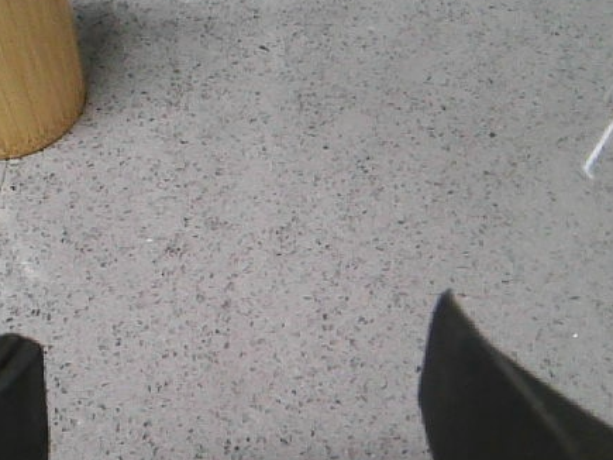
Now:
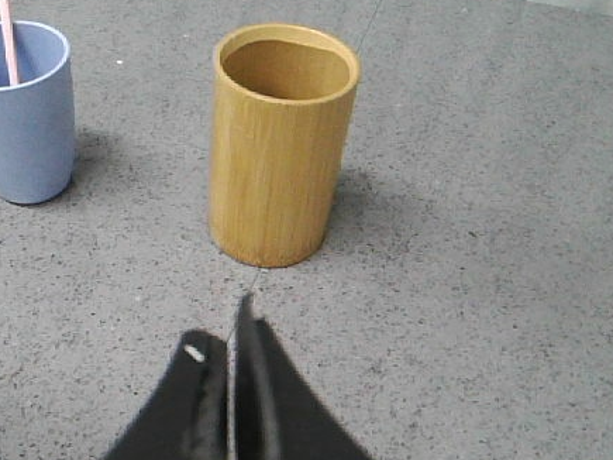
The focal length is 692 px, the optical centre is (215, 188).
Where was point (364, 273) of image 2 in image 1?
[142, 130]
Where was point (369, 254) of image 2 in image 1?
[146, 105]
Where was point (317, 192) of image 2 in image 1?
[41, 43]
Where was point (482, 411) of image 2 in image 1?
[303, 261]
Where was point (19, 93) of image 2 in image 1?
out of view
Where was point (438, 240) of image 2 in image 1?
[225, 65]
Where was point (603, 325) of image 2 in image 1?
[422, 117]
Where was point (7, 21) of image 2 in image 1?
out of view
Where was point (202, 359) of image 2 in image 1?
on the gripper
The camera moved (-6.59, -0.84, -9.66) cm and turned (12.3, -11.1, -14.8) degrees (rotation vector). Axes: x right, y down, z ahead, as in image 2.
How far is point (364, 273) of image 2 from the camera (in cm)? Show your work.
In image 1: (142, 130)
Lens distortion: small
With the camera's turn undone = (142, 130) rotated by (-12.3, 11.1, 14.8) degrees = (274, 279)
Disparity in x = 274 - 364 = -90 px
Pixels from centre = 274 - 215 = 59 px
Depth = (focal length * move right - pixels from centre * move ahead) / disparity = (692 * (-6.59) - 59 * (-9.66)) / (-90) = (-4560.28 - (-569.94)) / (-90) = -3990.34 / (-90) = 44.3 cm
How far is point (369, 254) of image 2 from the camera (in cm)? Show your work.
In image 1: (146, 105)
Lens distortion: small
With the camera's turn undone = (146, 105) rotated by (-12.3, 11.1, 14.8) degrees = (284, 255)
Disparity in x = 284 - 369 = -85 px
Pixels from centre = 284 - 215 = 69 px
Depth = (focal length * move right - pixels from centre * move ahead) / disparity = (692 * (-6.59) - 69 * (-9.66)) / (-85) = (-4560.28 - (-666.54)) / (-85) = -3893.74 / (-85) = 45.8 cm
